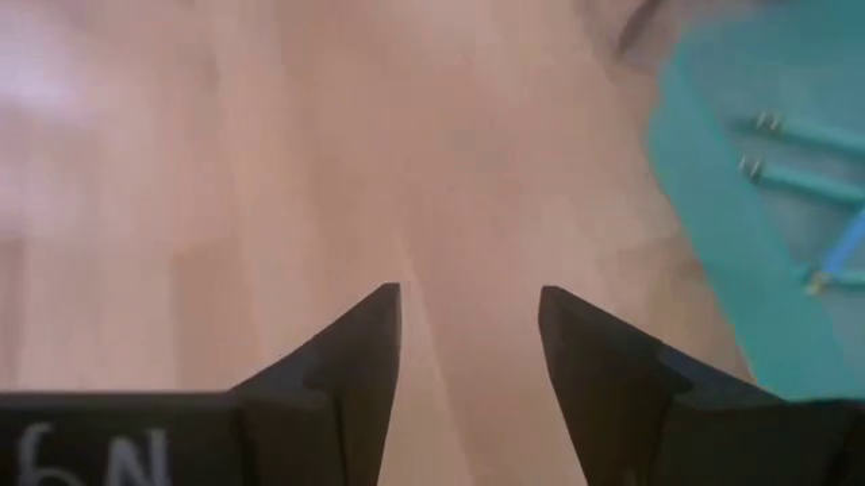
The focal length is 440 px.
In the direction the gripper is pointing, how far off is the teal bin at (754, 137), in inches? About 5.8 inches along the axis.
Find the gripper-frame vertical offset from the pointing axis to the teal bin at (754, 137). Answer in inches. The gripper should go 1.1 inches up.
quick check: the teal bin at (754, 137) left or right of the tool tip From what I can see, right.
